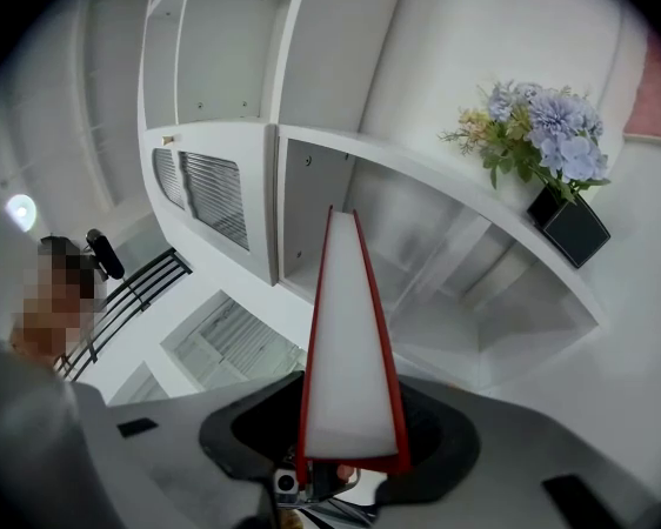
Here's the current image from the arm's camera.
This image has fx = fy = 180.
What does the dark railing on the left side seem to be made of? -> It seems to be made of metal.
Which one is closer to the lens, the spot at (446, 307) or the spot at (225, 283), in this image? -> It looks like the spot at (446, 307) is nearer.
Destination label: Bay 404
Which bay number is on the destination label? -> The destination label says bay 404.
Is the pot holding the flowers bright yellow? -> No, it's black.
How far into the scene is the spot at (408, 168), counting from the camera? Round it. -> 0.15 meters, roughly.
What's the distance to the spot at (211, 268) from the camera position? Round it. -> The spot at (211, 268) sits about 1.35 meters away.
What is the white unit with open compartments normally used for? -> Storing or displaying things
I'm trying to tell which is farther from the camera, the white shelf at (436, 172) or the spot at (384, 202). -> Farther: the spot at (384, 202)
